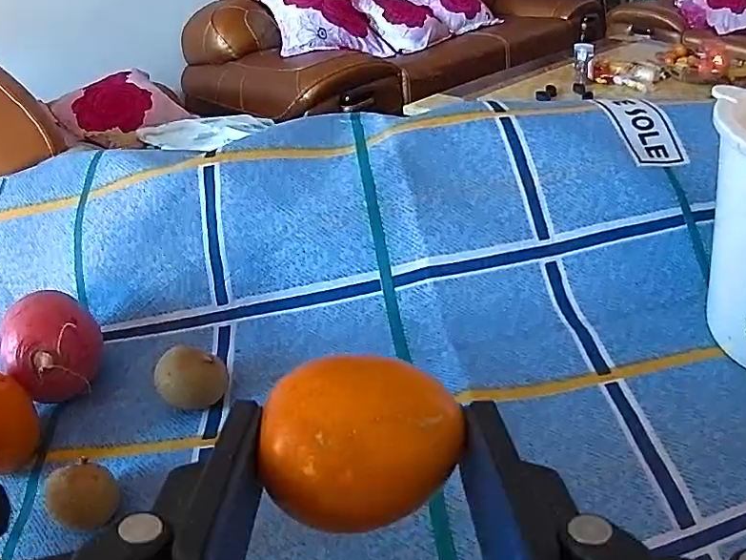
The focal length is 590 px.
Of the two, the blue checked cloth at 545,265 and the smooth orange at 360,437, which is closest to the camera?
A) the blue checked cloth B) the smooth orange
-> B)
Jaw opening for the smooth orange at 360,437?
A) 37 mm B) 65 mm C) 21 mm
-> A)
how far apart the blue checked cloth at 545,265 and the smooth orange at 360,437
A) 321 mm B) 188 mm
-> B)
